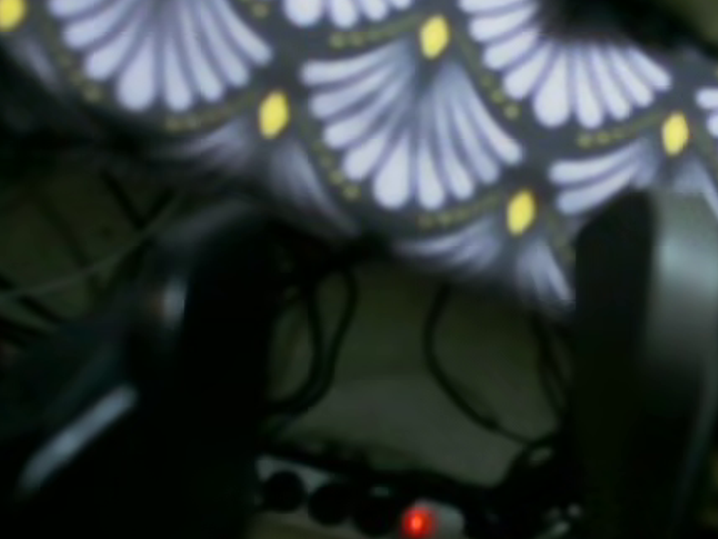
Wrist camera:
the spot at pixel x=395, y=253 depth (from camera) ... 0.140 meters
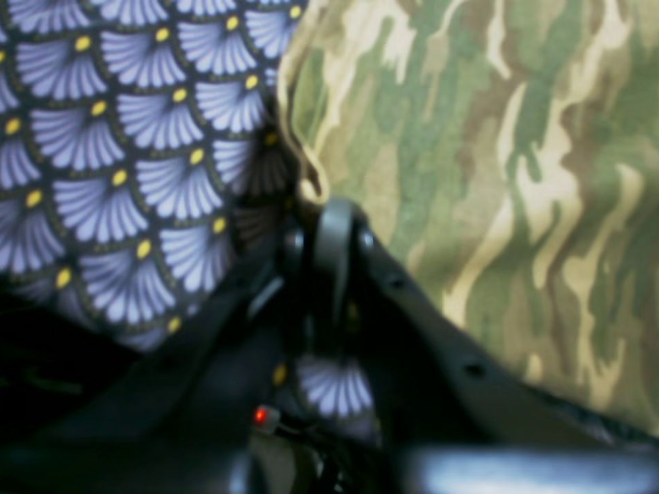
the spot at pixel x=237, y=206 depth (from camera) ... 0.138 meters
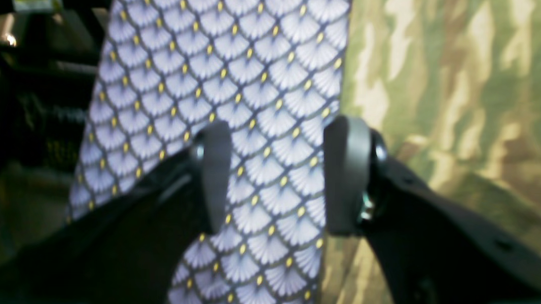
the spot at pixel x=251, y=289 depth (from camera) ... 0.218 meters
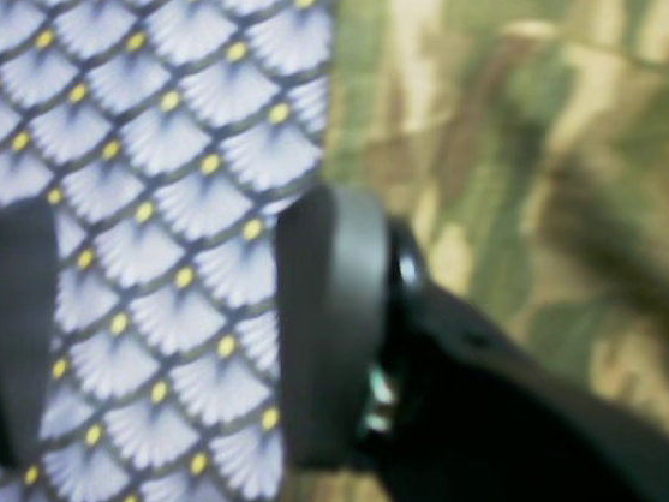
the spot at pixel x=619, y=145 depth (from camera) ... 0.211 meters
